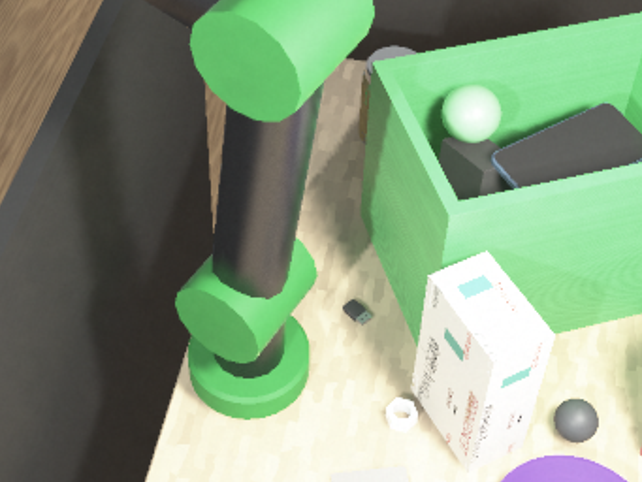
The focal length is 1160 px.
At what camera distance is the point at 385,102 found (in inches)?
42.55

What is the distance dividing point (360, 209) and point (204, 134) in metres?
0.379

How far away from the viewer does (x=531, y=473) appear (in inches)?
41.39

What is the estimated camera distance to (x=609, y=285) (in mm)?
1129

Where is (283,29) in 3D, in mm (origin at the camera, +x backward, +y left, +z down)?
(-725, 24, -134)

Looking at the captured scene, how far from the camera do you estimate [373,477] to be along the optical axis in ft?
3.476

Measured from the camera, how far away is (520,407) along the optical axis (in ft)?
3.350

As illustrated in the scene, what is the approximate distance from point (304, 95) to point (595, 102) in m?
0.554

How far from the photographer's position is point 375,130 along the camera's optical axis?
113.2 cm

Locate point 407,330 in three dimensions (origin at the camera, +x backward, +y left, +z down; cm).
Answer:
(-116.6, -8.6, 8.8)

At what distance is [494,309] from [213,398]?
28.1 centimetres

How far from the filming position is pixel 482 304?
38.15 inches

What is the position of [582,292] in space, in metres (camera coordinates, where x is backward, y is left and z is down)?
(-1.125, -0.249, 0.048)

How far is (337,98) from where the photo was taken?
137.8cm

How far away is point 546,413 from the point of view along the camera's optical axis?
1.111 meters
